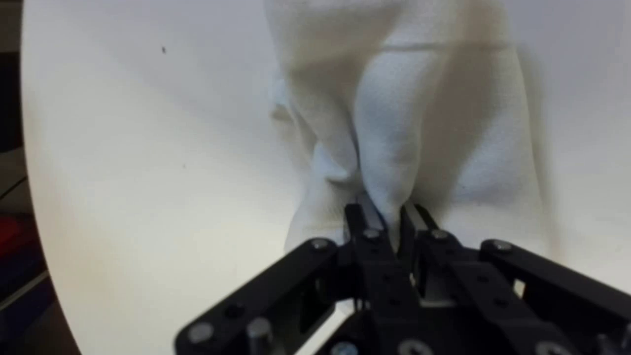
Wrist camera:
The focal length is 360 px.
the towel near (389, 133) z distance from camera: 6 inches
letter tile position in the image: Not in view
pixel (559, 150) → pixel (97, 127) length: 9 inches
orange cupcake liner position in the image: Not found
